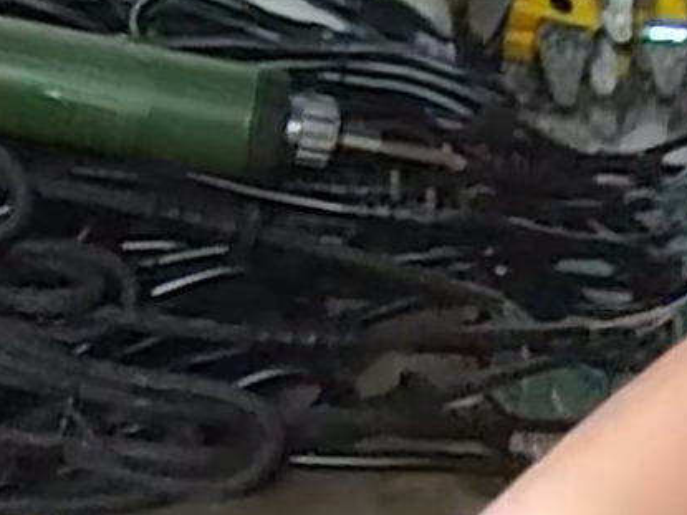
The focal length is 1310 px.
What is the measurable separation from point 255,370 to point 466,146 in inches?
5.15

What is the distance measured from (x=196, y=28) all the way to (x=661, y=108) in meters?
1.25

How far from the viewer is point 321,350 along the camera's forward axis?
426 mm

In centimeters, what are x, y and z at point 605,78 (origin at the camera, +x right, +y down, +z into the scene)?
(32.6, -22.3, 160.2)

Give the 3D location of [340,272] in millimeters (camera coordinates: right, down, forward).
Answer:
(-1, 5, 452)

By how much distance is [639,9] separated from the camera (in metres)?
1.52

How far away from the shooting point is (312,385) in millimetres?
427

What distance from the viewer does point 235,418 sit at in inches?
15.38

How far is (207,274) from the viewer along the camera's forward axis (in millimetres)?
440

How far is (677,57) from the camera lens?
1.60m

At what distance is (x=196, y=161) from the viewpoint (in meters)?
0.46

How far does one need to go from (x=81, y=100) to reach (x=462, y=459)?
172 millimetres

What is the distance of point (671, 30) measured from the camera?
157.2cm

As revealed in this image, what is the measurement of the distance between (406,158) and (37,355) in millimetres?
158

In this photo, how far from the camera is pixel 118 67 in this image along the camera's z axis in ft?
1.45

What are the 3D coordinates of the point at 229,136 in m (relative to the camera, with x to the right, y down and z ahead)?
(-0.039, -0.042, 0.456)

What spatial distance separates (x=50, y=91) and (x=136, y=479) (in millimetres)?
137
